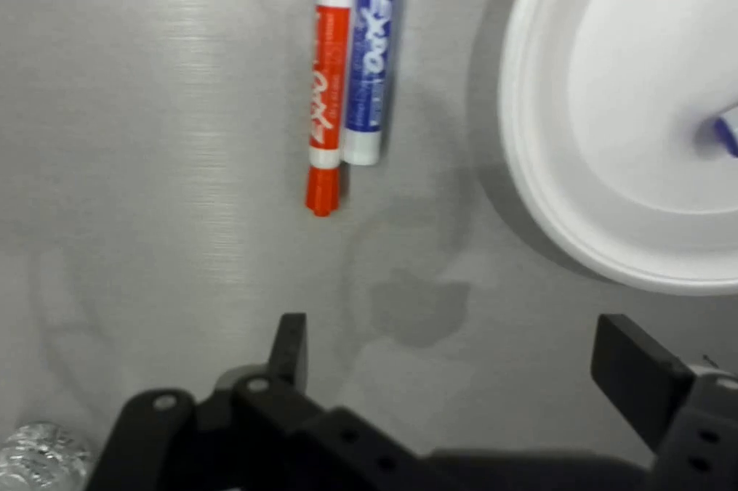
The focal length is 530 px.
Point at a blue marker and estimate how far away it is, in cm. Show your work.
Location: (373, 42)
Edges: (349, 80), (385, 83)
Apparent span = sqrt((385 - 349)^2 + (83 - 80)^2) = 36 px
Real span: about 1.7 cm
Depth = focal length * real span / apparent span = 530 * 1.7 / 36 = 25.0 cm
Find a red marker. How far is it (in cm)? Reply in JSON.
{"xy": [328, 88], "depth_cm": 24.7}
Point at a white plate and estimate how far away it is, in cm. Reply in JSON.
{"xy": [680, 216], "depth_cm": 27.2}
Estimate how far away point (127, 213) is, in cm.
31.0
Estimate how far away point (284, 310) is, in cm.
33.3
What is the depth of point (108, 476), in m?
0.089
